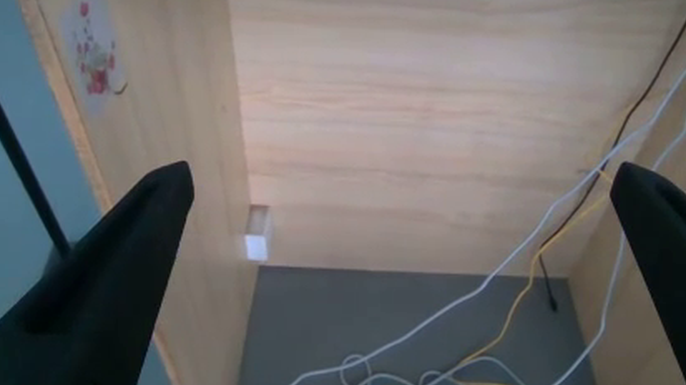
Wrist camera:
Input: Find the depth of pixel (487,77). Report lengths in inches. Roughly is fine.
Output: Approximately 35 inches.
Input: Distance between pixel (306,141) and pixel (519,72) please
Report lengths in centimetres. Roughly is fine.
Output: Approximately 38 centimetres.
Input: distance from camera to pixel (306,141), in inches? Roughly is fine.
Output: Approximately 39 inches.
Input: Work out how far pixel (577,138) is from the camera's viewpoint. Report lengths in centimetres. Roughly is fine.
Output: Approximately 99 centimetres.
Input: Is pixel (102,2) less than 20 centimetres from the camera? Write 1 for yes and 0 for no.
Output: 0
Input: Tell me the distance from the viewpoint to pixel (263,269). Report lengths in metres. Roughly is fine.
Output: Approximately 1.25 metres.
